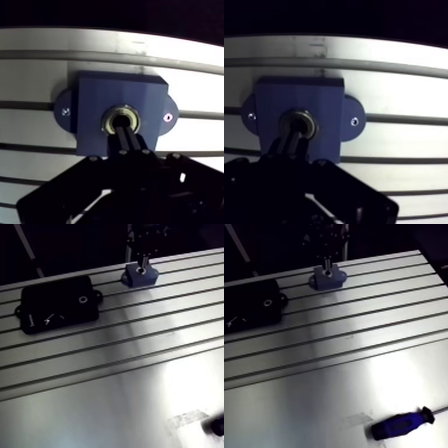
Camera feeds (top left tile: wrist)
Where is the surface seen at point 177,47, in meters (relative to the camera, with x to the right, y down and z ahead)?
(0.061, -0.059, 0.199)

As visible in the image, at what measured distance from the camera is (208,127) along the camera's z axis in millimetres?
239

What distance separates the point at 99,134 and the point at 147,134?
1.67 inches

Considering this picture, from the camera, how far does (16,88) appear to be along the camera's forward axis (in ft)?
0.656

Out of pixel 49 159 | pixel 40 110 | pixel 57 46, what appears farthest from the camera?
pixel 49 159

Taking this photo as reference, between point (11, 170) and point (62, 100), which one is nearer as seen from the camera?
point (62, 100)

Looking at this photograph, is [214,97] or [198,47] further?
[214,97]

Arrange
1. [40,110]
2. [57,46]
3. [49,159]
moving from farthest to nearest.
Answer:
1. [49,159]
2. [40,110]
3. [57,46]

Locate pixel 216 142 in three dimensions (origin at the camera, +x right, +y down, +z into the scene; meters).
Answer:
(0.125, 0.036, 0.250)

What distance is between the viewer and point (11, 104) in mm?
212

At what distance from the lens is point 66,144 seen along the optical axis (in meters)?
0.231

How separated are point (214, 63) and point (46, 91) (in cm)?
16.6

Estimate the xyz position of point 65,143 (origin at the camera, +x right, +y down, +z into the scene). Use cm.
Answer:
(-4.7, 3.2, 23.0)

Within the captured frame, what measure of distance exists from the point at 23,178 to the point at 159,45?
208mm

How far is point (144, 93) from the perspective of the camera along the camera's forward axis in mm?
188

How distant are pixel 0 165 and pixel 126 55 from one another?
7.22 inches

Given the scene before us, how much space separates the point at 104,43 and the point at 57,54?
4.3cm

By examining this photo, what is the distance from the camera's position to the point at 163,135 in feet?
0.737

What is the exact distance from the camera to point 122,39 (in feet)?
0.628

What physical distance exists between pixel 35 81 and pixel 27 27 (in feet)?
0.166

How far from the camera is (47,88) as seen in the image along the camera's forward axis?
204mm

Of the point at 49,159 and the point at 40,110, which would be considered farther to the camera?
the point at 49,159

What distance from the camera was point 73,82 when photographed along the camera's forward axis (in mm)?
203
